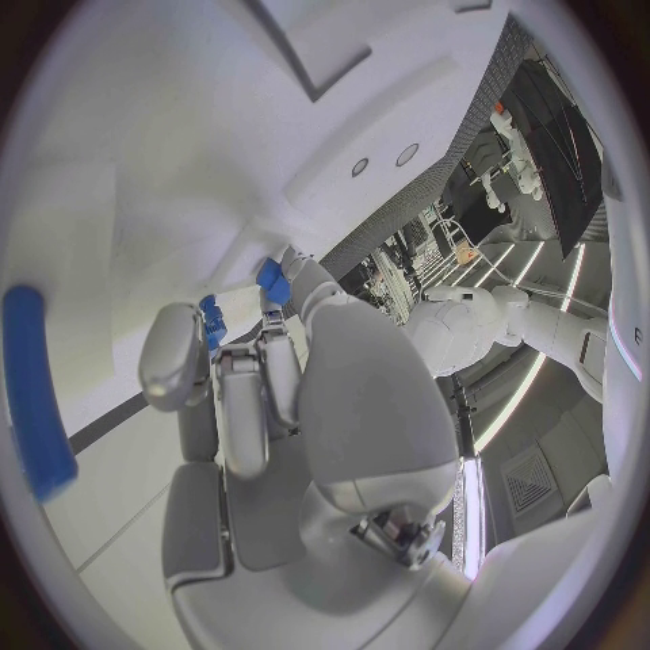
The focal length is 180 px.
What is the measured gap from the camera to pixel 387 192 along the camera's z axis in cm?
16.5

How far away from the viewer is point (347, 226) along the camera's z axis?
190 millimetres

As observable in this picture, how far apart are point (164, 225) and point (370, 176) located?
0.420ft

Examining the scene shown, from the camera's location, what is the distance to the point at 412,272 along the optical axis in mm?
681

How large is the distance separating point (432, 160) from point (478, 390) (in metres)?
3.815

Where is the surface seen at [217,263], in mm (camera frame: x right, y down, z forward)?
(-61, -30, 98)

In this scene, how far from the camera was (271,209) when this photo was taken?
0.301 ft

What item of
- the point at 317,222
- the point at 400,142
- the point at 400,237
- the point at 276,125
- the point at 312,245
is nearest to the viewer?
the point at 276,125

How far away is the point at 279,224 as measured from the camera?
0.353ft

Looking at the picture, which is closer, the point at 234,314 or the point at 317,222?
the point at 317,222

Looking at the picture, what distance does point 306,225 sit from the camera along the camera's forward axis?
0.425 ft

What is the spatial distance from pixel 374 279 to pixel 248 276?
191.1cm

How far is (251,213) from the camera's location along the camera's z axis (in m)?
0.084

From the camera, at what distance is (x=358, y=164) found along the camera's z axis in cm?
9.2

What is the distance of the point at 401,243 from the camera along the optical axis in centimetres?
70.8

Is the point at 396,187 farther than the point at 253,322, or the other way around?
the point at 253,322

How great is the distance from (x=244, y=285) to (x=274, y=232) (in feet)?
0.171

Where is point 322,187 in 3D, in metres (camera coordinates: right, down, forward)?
(0.003, -0.064, 0.095)

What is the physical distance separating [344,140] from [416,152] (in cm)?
8.7

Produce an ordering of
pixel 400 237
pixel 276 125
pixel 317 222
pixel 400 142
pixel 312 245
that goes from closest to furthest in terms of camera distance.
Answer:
pixel 276 125 < pixel 400 142 < pixel 317 222 < pixel 312 245 < pixel 400 237

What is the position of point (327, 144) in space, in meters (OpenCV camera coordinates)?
(0.004, -0.071, 0.073)

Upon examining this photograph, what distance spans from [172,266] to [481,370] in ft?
13.582
